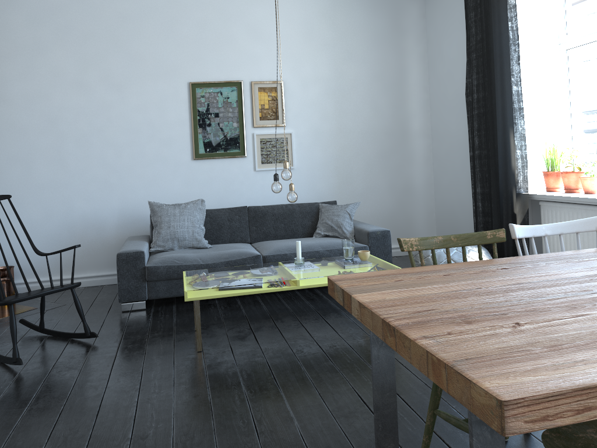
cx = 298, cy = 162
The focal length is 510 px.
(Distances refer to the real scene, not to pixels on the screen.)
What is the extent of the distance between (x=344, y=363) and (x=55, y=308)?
109 inches

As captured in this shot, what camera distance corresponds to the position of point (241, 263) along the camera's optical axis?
4298 mm

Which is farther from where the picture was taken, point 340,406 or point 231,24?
point 231,24

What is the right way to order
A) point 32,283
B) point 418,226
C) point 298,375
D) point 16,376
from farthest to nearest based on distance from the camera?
1. point 418,226
2. point 32,283
3. point 16,376
4. point 298,375

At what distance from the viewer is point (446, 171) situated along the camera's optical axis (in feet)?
18.7

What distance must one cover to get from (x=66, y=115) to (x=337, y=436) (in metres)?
4.19

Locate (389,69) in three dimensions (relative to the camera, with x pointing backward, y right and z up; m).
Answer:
(-5.91, 1.04, 1.08)

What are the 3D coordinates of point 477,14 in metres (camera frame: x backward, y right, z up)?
(-4.76, 1.66, 1.37)

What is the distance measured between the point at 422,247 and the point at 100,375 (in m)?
2.01

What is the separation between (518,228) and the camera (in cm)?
208

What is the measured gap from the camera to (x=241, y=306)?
4136 millimetres

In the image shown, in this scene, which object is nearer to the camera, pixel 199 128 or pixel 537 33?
pixel 537 33

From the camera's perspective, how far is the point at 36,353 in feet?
10.7

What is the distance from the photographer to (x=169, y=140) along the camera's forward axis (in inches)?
210

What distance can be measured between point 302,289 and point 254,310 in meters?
0.69

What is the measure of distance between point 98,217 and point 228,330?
7.59ft

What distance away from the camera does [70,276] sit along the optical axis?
16.7 ft

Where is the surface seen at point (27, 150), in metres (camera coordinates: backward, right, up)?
(-5.02, -2.65, 0.12)

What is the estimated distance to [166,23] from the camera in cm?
534

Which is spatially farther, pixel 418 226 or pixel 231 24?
pixel 418 226

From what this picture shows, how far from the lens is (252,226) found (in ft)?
16.8

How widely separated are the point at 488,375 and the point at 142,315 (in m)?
3.53

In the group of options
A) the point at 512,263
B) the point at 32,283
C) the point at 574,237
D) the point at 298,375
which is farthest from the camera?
the point at 32,283
